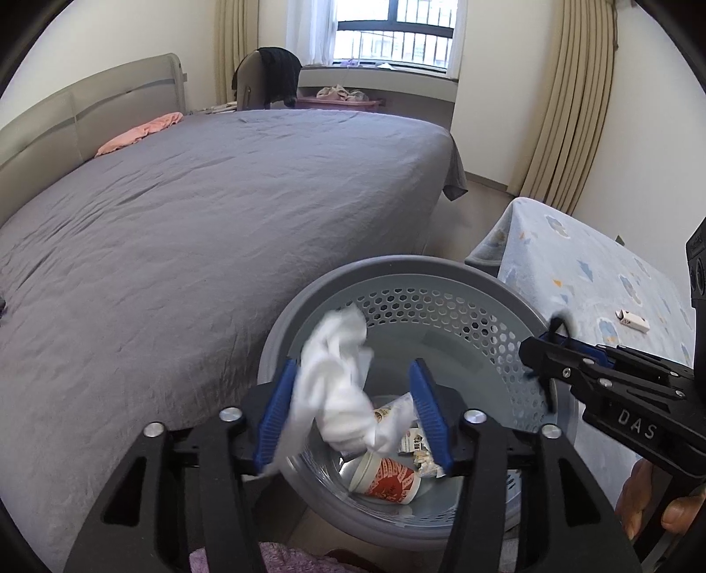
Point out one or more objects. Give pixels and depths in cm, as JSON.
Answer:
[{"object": "basket", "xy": [494, 286], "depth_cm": 25.8}]

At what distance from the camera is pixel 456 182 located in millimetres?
1061

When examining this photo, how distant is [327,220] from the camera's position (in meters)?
0.33

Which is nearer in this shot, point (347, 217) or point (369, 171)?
point (347, 217)

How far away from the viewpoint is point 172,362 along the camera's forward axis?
0.17m

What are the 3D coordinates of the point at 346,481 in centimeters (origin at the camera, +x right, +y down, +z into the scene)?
(-1.0, 23.9, 29.1)

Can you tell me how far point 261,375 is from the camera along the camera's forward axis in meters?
0.17

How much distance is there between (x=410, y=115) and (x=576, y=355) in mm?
2634

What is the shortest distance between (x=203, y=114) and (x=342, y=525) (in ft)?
6.94

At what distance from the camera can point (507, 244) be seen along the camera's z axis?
0.46 m

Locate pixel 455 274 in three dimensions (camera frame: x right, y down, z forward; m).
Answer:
(0.108, -0.022, 0.276)

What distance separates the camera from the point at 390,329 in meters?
0.33

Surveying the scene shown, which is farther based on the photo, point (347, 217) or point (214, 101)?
point (214, 101)

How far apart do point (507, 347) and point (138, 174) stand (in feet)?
2.75

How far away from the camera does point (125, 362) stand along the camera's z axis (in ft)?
0.51

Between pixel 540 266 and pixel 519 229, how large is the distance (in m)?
0.13

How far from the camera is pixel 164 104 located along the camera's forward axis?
4.125 feet

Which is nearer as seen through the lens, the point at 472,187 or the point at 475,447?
the point at 475,447
